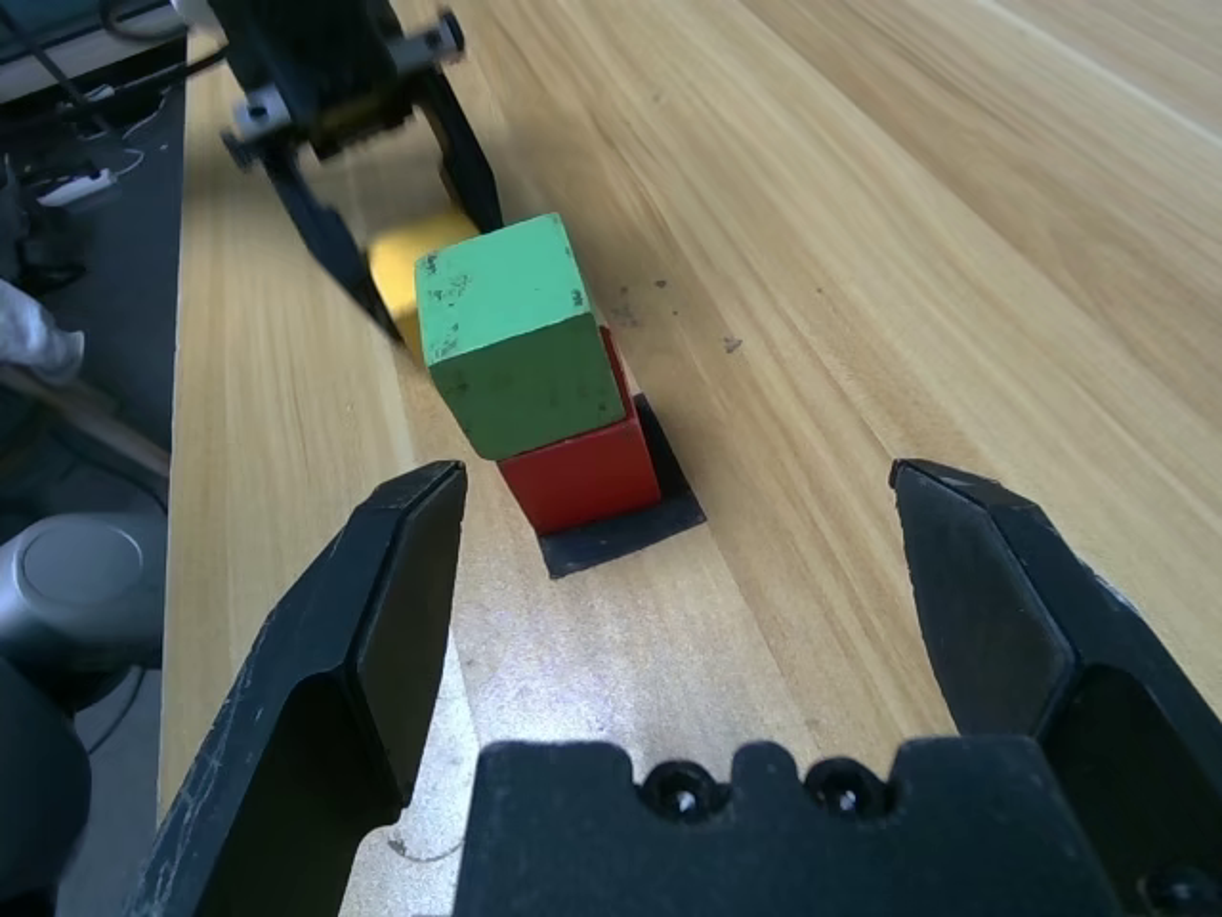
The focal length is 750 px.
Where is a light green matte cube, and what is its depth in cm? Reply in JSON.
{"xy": [516, 358], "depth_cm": 17.5}
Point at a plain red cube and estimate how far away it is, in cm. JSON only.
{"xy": [596, 476], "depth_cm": 21.3}
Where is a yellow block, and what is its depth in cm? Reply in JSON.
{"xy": [396, 249], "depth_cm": 26.0}
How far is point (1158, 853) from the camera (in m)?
0.069
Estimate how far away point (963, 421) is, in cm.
22.0
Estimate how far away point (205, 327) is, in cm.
32.2
